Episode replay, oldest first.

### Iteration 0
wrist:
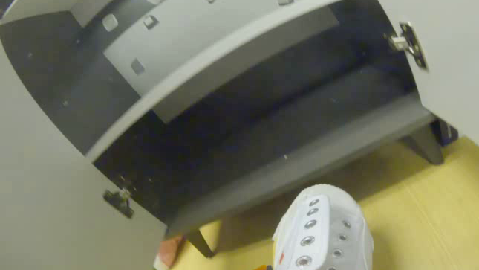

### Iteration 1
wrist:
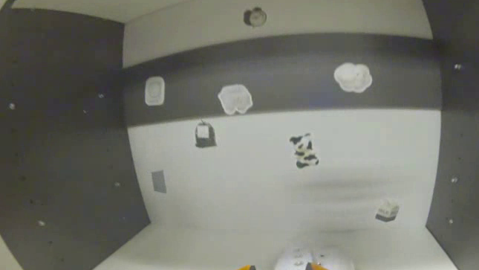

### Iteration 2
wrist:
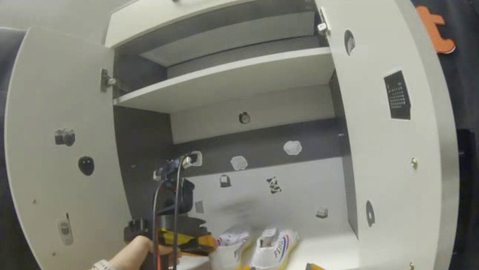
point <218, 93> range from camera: 24.8 inches
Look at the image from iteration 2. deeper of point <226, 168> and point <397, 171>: Point <226, 168>
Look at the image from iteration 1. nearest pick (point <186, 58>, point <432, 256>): Point <432, 256>
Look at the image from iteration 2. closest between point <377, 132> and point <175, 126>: Point <377, 132>
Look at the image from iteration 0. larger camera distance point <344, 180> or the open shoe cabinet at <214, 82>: The open shoe cabinet at <214, 82>
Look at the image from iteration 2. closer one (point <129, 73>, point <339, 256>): Point <339, 256>
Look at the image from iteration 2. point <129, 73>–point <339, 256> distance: 28.4 inches
